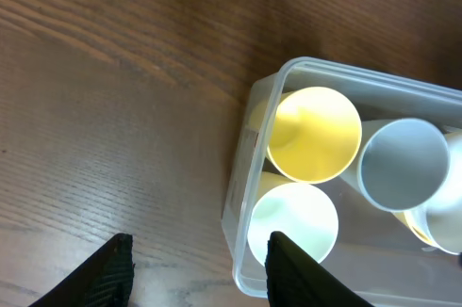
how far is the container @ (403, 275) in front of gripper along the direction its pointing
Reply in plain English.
Depth-wise, along the approach, the container @ (403, 275) lies in front of the fingers by 7.4 inches.
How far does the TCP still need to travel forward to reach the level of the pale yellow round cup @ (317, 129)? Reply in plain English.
Projected onto the approach axis, the distance from the fingertips to the pale yellow round cup @ (317, 129) comes to 7.5 inches.
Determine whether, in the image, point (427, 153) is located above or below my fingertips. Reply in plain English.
Point (427, 153) appears above the fingertips in the image.
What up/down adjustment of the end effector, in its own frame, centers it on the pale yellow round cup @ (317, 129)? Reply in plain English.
The up/down offset of the pale yellow round cup @ (317, 129) from the tool axis, in the gripper's own frame, is 1.8 inches down.
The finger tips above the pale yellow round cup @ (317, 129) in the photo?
No.
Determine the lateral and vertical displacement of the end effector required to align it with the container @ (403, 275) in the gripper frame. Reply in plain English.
In the wrist camera view, aligning the jaws with the container @ (403, 275) takes a move of 10.0 inches to the right and 9.4 inches down.
